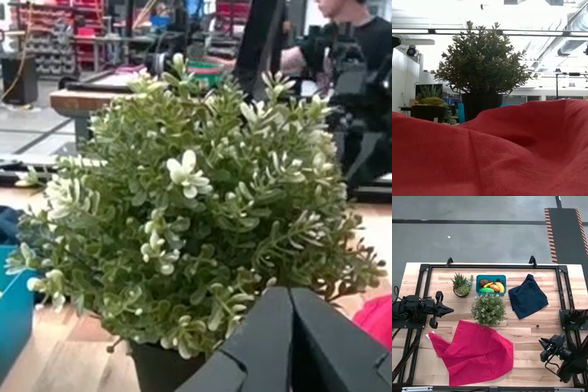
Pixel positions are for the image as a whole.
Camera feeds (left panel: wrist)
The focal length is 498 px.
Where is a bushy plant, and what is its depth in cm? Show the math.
Position in the image: (195, 216)
Edges: (44, 296), (332, 138)
Apparent span = sqrt((332 - 44)^2 + (296 - 138)^2) = 328 px
True span: about 15.5 cm
Depth = focal length * true span / apparent span = 498 * 15.5 / 328 = 23.5 cm
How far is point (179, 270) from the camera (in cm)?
22.1
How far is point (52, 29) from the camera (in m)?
4.575
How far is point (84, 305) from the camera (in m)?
0.230
